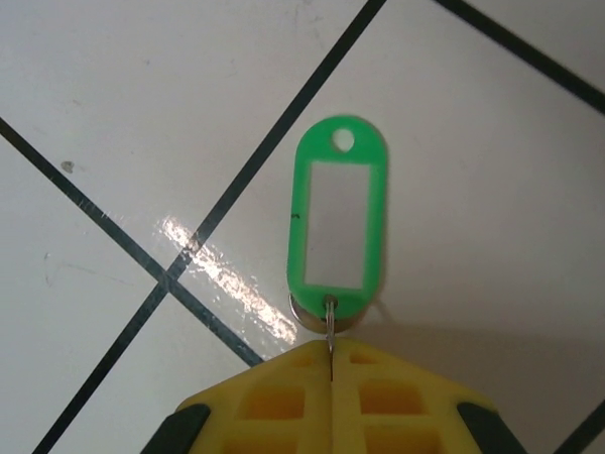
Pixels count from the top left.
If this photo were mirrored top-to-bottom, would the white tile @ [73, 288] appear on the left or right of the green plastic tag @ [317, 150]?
Left
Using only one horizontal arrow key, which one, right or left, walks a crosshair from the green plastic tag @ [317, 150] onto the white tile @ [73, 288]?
Left
